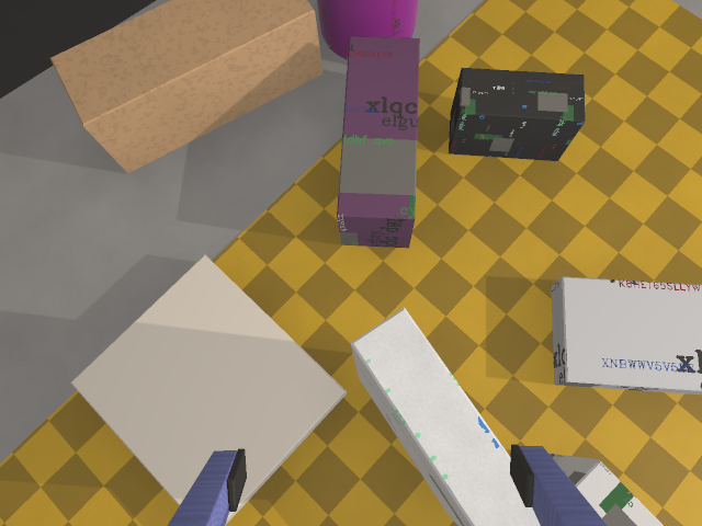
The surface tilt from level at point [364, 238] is 90°.
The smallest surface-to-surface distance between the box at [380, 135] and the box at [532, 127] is 2.3 centimeters.
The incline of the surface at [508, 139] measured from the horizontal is 90°.
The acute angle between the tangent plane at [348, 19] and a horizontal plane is 90°.
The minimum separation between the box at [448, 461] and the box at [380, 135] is 6.7 centimeters.
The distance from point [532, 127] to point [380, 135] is 8.9 centimeters.
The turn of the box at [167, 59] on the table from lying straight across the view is 30°.
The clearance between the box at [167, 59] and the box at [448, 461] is 18.7 centimeters.
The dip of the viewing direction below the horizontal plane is 73°.
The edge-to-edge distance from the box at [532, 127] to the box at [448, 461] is 13.5 centimeters.
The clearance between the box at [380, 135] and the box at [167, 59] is 2.2 centimeters.
